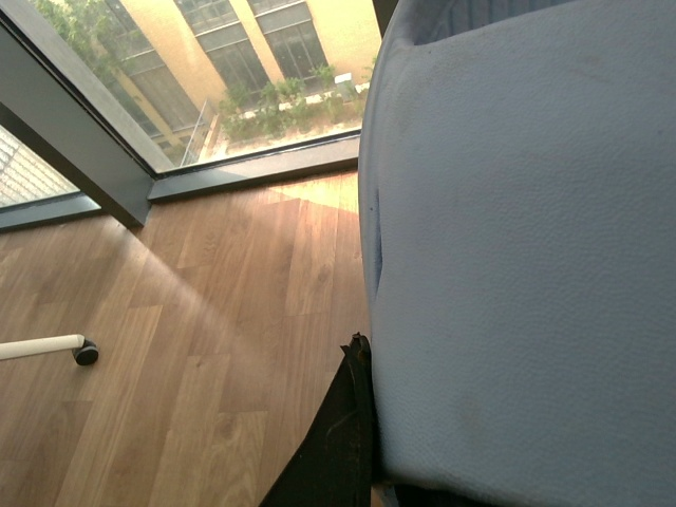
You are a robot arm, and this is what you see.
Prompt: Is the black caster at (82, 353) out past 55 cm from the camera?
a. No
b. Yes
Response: b

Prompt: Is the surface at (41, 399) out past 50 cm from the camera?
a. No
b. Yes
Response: b

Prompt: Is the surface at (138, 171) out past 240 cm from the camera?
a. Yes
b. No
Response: b

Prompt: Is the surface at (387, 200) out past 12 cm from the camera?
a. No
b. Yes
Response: a

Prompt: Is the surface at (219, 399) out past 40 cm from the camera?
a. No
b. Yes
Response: b

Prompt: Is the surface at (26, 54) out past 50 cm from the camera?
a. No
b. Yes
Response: b

